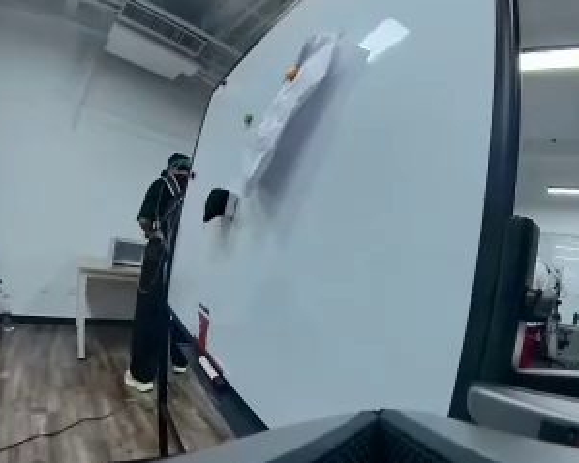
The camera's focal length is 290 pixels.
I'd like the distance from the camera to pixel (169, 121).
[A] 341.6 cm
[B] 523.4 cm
A
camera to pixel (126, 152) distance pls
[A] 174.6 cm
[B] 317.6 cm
B
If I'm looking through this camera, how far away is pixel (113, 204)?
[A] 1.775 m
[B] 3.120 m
B
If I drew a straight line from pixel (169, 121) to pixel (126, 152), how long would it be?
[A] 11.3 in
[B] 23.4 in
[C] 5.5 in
B
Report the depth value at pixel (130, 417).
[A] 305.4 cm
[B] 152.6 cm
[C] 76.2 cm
B
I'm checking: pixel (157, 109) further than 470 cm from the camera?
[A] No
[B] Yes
A
